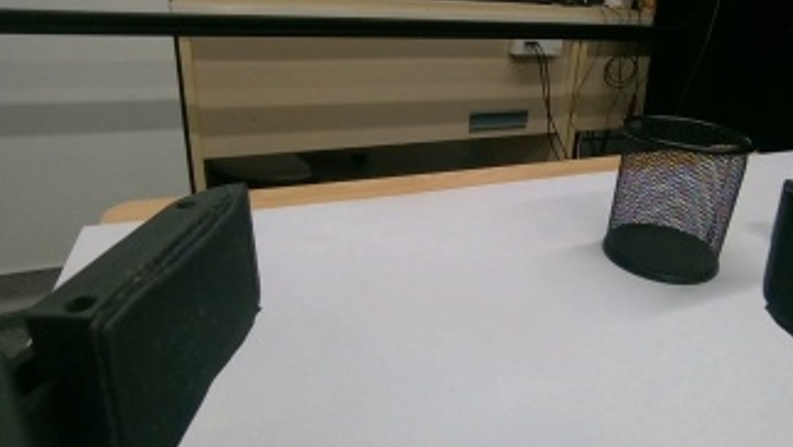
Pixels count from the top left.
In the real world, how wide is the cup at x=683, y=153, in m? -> About 0.073 m
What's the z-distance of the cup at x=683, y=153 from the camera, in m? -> About 0.331 m
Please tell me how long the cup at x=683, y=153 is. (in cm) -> About 12.2 cm
